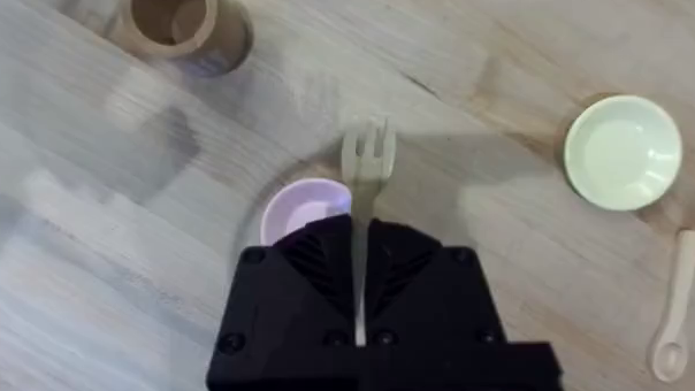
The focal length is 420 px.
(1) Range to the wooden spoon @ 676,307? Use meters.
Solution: 0.298 m or so.
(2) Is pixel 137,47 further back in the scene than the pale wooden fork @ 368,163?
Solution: yes
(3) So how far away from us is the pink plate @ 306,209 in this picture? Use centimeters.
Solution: Roughly 30.2 cm from the viewpoint.
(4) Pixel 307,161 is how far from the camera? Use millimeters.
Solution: Maybe 305 mm.
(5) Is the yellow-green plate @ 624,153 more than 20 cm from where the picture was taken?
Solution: yes
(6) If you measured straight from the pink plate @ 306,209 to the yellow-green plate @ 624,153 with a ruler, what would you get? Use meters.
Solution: approx 0.228 m
